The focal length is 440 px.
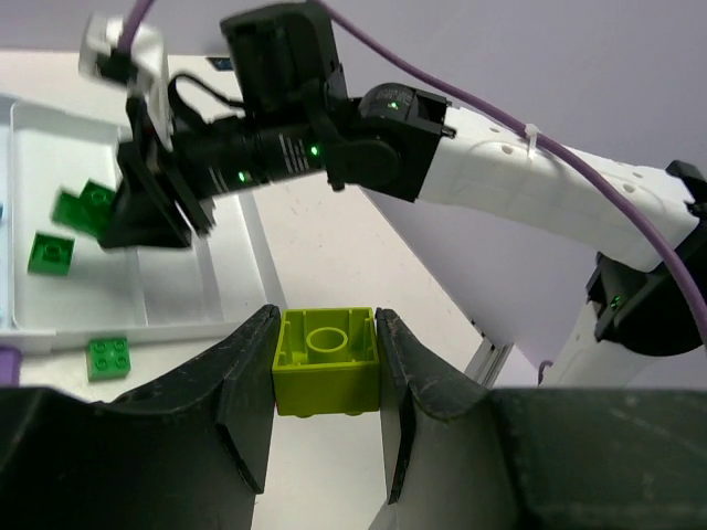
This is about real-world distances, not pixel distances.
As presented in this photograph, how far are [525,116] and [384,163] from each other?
493 millimetres

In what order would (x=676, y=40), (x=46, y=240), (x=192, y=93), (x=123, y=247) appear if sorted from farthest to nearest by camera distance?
(x=192, y=93) > (x=676, y=40) > (x=46, y=240) > (x=123, y=247)

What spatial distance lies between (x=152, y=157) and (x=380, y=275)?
462 mm

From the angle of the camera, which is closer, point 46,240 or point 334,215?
point 46,240

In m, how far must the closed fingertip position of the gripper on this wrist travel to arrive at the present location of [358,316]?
0.010

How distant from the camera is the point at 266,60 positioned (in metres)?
0.281

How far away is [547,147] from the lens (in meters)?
0.301

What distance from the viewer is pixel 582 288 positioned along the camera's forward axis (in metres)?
0.727

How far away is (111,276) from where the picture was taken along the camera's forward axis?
17.38 inches

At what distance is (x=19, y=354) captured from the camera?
35.4 centimetres

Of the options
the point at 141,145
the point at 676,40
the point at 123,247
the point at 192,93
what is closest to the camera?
the point at 141,145

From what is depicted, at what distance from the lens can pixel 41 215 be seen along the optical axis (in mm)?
431

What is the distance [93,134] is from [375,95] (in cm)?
37.3

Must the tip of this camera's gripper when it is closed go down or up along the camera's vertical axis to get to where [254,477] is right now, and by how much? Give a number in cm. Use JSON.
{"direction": "down", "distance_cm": 3.1}

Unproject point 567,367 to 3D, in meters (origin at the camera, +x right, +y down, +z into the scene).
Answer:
(0.220, 0.097, 0.427)

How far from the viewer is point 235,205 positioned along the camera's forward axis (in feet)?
1.971

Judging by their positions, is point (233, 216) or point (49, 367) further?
point (233, 216)

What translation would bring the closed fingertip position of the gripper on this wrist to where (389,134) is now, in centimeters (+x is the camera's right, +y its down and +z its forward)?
(3.5, -10.7, 13.9)

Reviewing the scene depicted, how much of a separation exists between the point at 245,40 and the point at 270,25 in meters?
0.019

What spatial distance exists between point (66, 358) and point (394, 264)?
504 mm

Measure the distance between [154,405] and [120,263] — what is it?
0.442 metres

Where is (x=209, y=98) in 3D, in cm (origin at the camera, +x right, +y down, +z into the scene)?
(-21.8, -27.4, 69.3)

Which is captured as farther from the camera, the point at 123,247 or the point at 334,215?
the point at 334,215

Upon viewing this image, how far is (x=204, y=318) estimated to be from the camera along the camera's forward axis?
48.1 centimetres

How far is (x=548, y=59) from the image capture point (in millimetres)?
634

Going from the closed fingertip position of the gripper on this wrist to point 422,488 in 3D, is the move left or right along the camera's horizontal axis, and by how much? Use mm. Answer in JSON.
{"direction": "right", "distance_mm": 17}

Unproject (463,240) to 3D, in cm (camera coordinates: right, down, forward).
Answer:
(22.0, -5.4, 80.6)
